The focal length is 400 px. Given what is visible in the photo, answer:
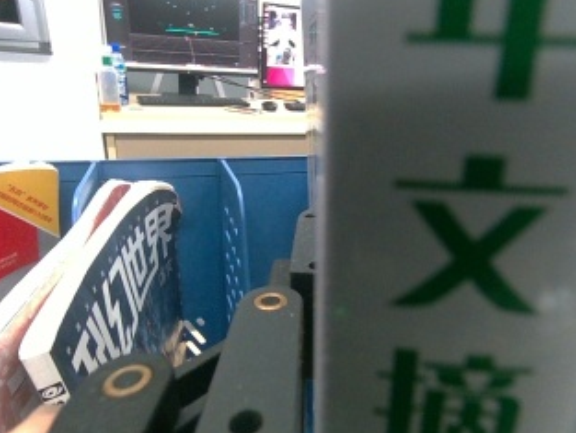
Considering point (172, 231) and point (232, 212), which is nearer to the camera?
point (232, 212)

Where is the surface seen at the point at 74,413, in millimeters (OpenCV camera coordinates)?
(-31, 29, 61)

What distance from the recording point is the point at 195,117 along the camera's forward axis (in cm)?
146.5

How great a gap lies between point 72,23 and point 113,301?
4.275 feet

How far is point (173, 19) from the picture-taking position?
5.370 ft

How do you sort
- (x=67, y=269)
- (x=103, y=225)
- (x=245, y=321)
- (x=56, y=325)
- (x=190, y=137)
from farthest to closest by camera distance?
1. (x=190, y=137)
2. (x=103, y=225)
3. (x=67, y=269)
4. (x=56, y=325)
5. (x=245, y=321)

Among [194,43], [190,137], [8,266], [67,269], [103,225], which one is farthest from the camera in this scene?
[194,43]

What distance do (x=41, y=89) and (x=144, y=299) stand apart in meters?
1.265

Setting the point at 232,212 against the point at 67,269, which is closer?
the point at 67,269

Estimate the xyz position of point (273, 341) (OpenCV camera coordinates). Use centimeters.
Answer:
(-0.3, 2.3, 7.4)

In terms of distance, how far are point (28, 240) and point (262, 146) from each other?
4.261ft

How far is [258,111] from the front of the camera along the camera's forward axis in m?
1.607

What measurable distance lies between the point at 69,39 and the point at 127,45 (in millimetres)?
443

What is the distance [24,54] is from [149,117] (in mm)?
366

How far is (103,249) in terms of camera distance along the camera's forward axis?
0.188m

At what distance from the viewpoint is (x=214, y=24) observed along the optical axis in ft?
5.504

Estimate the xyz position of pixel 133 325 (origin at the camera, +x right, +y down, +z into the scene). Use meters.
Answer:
(-0.078, 0.055, 0.211)

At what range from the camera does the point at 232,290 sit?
0.928ft

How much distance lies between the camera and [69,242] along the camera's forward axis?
0.598 feet

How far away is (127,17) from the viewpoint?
1.598 m

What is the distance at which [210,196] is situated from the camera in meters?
0.303

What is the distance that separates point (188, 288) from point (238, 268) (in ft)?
0.303

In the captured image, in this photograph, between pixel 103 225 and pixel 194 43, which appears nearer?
pixel 103 225
